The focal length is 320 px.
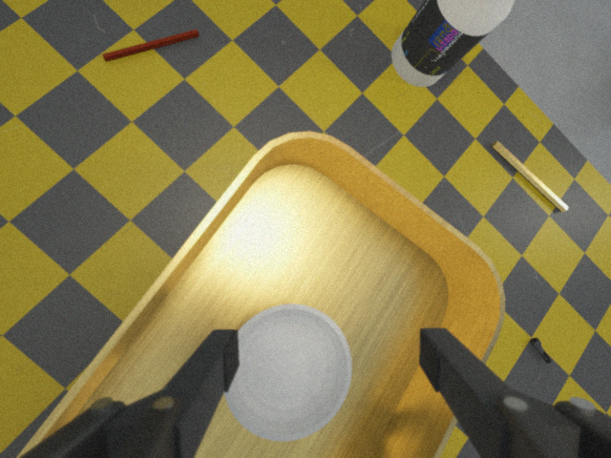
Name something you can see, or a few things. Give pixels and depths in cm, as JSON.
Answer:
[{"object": "bottle", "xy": [444, 36], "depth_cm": 20.0}, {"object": "bolt", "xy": [539, 348], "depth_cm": 24.0}, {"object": "bowl", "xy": [289, 372], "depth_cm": 19.7}, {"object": "tray", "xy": [327, 263], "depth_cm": 21.4}]

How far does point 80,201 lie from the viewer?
0.623ft

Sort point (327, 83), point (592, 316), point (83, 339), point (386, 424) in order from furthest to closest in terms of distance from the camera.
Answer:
point (592, 316) → point (327, 83) → point (386, 424) → point (83, 339)

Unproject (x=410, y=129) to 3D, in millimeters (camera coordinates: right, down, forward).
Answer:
(80, -75, 244)

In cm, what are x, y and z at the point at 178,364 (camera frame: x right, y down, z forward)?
(-7.4, 7.9, 18.8)

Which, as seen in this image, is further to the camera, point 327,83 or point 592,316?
point 592,316

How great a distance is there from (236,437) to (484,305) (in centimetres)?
16.9

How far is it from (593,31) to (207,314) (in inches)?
78.21

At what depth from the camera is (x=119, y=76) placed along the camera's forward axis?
0.666 ft

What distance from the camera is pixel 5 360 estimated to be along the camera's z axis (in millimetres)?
173

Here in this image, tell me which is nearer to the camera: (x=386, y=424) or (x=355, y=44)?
(x=386, y=424)

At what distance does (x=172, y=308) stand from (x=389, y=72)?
226 millimetres

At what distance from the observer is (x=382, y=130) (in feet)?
0.782

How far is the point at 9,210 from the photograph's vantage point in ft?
0.596

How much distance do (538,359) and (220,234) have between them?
25.3 centimetres

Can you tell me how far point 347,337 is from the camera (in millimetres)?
211

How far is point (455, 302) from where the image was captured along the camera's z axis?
22.2cm

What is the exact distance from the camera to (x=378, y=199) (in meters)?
0.204
